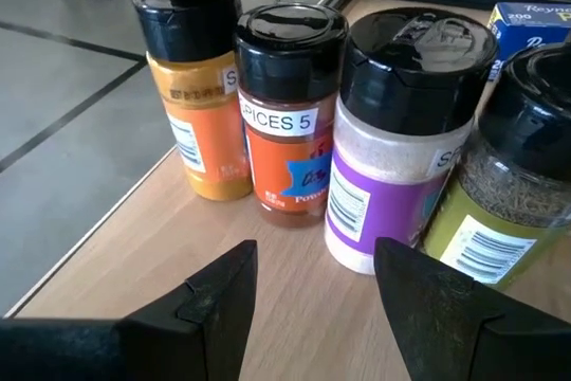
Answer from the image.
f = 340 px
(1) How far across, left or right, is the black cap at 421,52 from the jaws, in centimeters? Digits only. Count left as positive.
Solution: -3.1
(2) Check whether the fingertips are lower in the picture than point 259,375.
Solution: no
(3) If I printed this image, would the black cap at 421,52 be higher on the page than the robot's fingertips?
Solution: yes
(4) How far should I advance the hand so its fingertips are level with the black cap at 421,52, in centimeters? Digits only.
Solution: 1.1
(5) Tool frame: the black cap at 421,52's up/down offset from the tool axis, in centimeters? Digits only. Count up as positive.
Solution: 6.0
